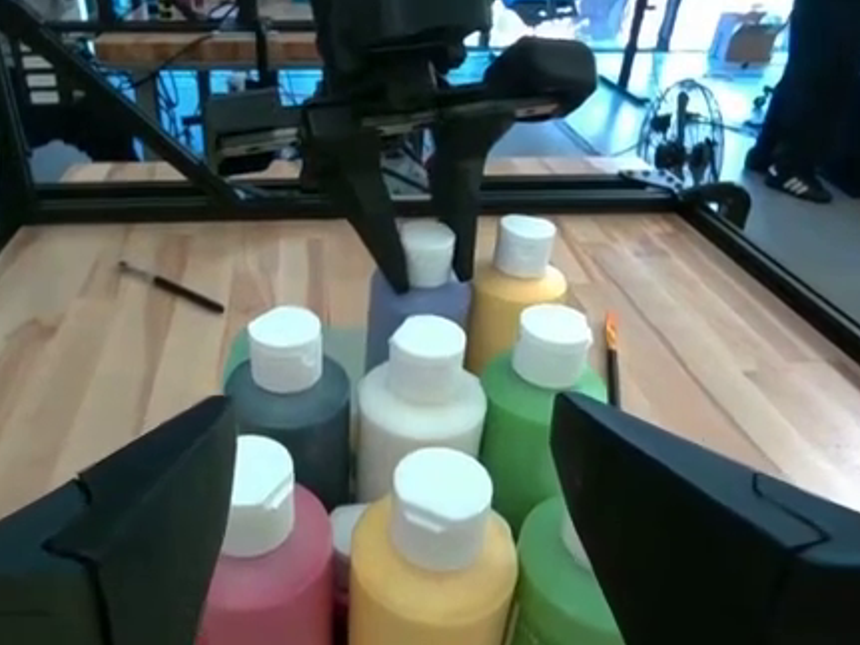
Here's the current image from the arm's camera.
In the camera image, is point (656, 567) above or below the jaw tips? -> Below
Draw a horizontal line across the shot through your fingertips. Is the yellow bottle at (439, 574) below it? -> Yes
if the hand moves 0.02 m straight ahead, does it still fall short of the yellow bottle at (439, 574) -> Yes
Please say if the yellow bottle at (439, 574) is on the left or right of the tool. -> Right
